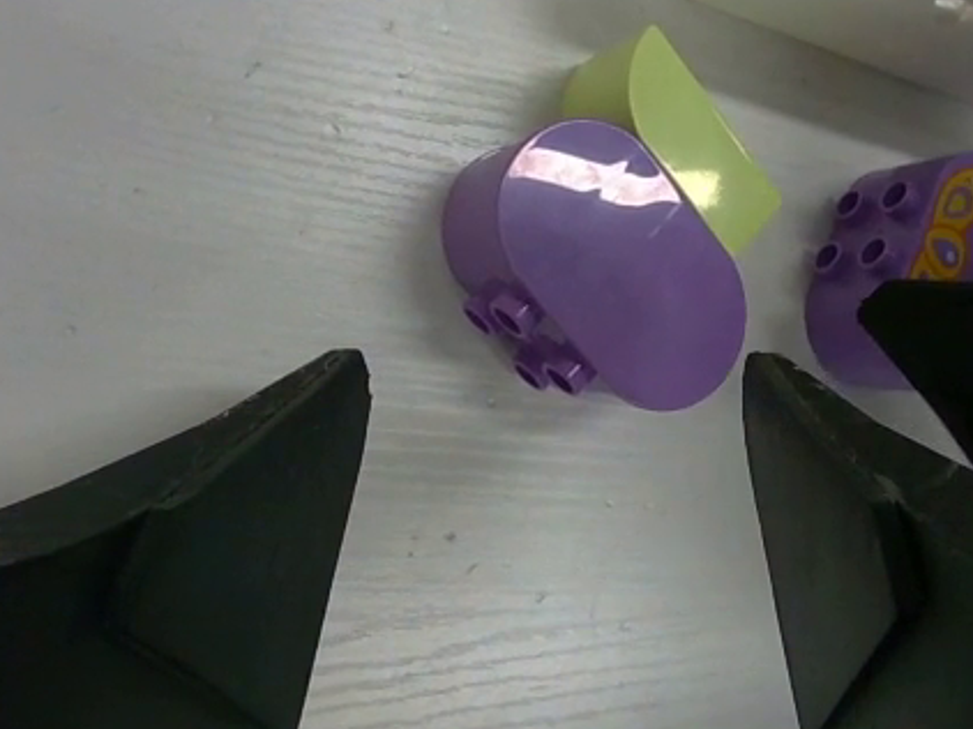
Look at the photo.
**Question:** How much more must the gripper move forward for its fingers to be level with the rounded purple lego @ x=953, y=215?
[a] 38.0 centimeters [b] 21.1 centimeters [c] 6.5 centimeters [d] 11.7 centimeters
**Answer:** c

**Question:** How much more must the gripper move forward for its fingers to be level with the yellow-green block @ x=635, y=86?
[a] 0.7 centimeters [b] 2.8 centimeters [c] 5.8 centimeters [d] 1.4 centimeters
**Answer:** c

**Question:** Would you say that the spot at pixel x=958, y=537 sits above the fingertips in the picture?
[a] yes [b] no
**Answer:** b

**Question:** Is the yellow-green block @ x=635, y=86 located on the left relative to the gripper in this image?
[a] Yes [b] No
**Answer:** b

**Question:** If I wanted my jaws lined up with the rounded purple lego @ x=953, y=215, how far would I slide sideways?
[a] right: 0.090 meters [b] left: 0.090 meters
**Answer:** a

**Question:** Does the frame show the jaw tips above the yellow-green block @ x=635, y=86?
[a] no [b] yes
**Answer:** a

